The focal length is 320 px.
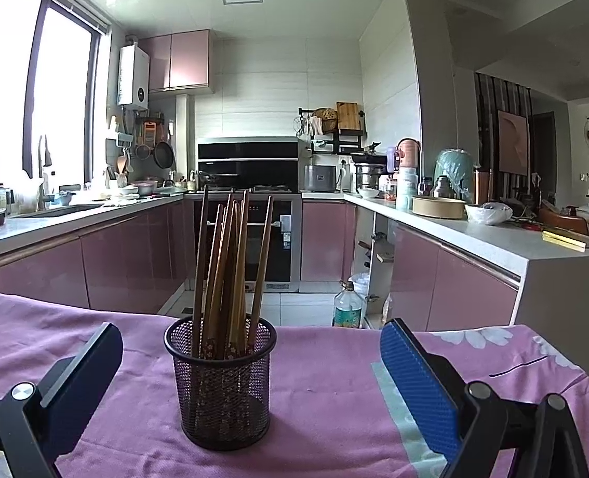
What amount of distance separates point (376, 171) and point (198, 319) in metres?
1.948

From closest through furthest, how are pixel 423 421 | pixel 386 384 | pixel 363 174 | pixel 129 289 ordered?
1. pixel 423 421
2. pixel 386 384
3. pixel 129 289
4. pixel 363 174

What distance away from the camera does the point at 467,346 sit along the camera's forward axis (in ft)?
1.237

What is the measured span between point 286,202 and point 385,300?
101.9cm

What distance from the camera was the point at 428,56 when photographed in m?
1.557

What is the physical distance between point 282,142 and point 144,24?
1.614 metres

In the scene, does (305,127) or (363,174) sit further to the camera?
(305,127)

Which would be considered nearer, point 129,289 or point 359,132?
point 129,289

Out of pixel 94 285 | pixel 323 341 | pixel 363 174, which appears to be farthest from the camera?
pixel 363 174

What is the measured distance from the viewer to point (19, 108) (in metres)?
1.148

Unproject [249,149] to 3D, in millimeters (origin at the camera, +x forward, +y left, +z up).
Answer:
(2663, 376, 776)

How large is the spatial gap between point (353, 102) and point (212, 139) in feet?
4.403

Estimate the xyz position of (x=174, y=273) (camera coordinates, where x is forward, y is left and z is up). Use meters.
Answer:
(2.195, 0.864, -0.252)

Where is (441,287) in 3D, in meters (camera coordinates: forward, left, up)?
(0.916, -0.464, -0.148)

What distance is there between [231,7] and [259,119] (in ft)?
3.503

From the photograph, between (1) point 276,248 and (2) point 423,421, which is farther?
(1) point 276,248

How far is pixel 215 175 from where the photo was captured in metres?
2.535

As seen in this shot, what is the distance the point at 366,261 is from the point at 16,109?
2.202 m

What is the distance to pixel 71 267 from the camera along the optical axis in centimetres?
89.8

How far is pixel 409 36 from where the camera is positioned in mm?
1555

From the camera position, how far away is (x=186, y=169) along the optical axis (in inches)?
106.28

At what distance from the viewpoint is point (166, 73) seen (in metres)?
2.349

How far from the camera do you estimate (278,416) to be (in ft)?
0.868
